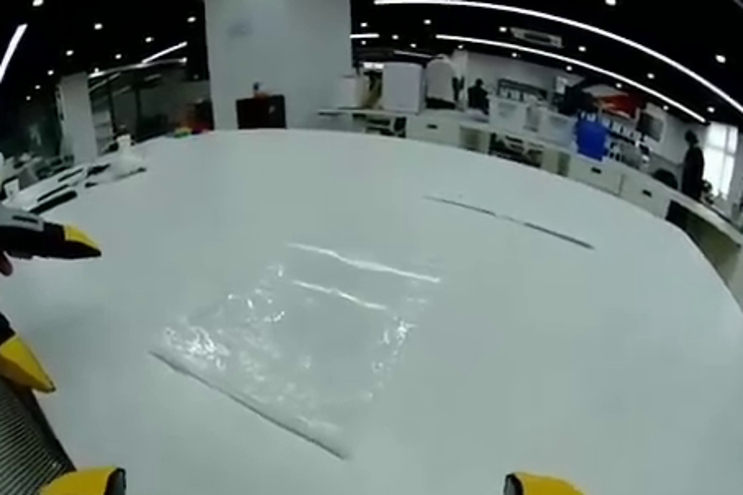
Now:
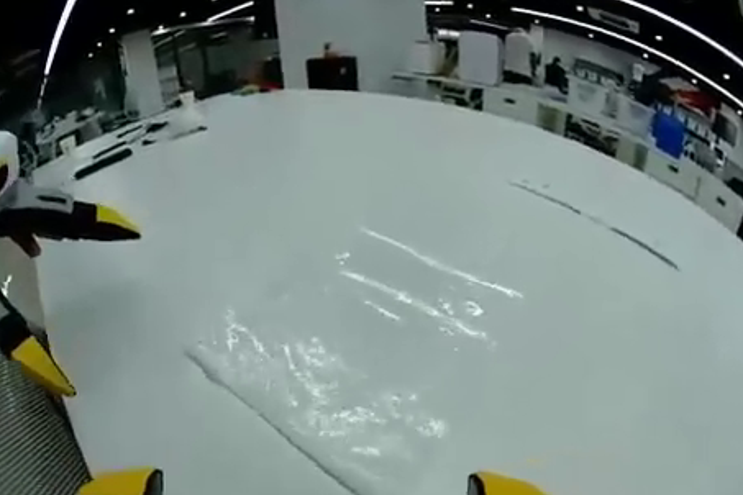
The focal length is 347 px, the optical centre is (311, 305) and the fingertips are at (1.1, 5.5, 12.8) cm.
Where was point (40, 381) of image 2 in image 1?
[22, 378]
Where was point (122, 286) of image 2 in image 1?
[85, 299]
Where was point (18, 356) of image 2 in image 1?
[4, 353]
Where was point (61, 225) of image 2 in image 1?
[32, 243]
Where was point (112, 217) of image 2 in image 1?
[78, 236]
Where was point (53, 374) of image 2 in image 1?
[35, 371]
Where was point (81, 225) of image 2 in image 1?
[50, 243]
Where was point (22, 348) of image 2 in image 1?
[6, 346]
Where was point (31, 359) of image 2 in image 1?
[17, 356]
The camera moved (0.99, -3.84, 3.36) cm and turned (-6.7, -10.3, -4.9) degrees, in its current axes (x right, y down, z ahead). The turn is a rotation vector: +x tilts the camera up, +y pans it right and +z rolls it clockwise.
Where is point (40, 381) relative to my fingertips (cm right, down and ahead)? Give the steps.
In image 1: (22, 378)
Lens distortion: too large to triangulate
Depth ~ 16.5 cm
Right of the camera ~ -17.0 cm
Down from the camera ~ 4.8 cm
Offset = (right, down, depth) - fingertips = (-17.0, 4.8, 16.5) - (1.1, 5.5, 12.8) = (-18.1, -0.7, 3.7) cm
If I closed now, would that point be between the fingertips? no
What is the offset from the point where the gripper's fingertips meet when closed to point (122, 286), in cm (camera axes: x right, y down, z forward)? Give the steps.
In image 1: (85, 299)
Lens distortion: too large to triangulate
Depth ~ 29.9 cm
Right of the camera ~ -18.2 cm
Down from the camera ~ -1.9 cm
Offset = (right, down, depth) - fingertips = (-18.2, -1.9, 29.9) - (1.1, 5.5, 12.8) = (-19.3, -7.4, 17.1) cm
If I closed now, would that point be between the fingertips? no
